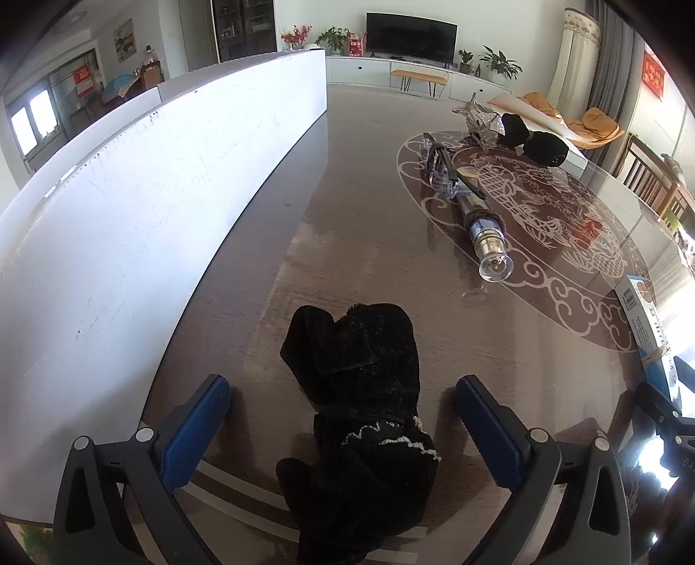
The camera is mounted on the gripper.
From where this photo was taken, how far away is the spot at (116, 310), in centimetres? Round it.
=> 9 centimetres.
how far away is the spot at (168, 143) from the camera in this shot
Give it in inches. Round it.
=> 4 inches.
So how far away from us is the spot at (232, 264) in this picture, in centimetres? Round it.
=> 16 centimetres.
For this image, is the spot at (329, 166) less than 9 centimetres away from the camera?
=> No.
